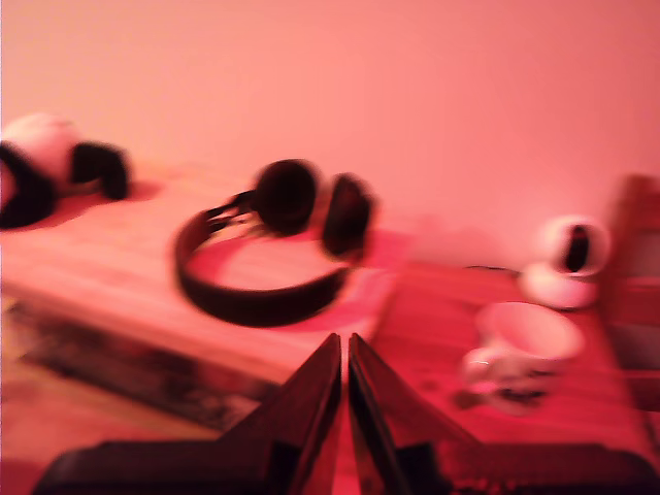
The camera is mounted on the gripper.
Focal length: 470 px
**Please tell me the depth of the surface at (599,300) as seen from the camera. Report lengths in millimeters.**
The camera is 698 mm from the surface at (599,300).

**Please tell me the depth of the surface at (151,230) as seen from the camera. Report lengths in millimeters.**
The camera is 474 mm from the surface at (151,230).

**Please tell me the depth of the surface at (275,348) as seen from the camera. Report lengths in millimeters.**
The camera is 334 mm from the surface at (275,348).

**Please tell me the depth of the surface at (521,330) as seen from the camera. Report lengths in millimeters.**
The camera is 487 mm from the surface at (521,330).

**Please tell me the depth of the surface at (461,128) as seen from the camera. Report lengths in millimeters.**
The camera is 650 mm from the surface at (461,128).

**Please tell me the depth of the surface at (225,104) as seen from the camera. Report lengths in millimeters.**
The camera is 679 mm from the surface at (225,104).

